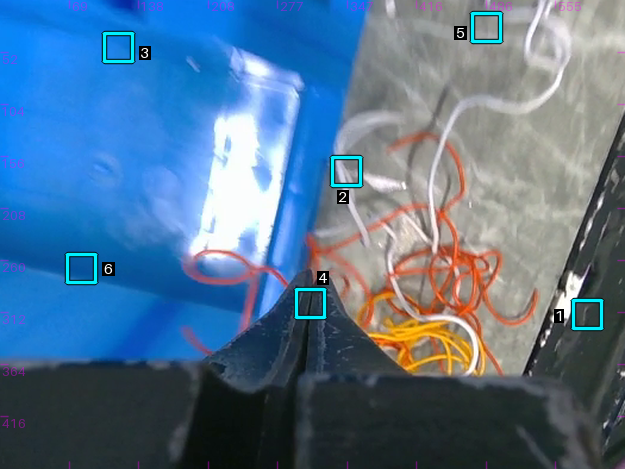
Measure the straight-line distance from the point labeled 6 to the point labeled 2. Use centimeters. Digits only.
15
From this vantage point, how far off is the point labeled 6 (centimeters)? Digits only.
26
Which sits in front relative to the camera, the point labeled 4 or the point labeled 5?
point labeled 4
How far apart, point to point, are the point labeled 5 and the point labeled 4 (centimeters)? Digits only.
18
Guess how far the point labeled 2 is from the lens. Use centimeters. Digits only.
25
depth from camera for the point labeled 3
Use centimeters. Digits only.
23
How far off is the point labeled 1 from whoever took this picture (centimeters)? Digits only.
26
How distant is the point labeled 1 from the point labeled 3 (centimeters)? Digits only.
29
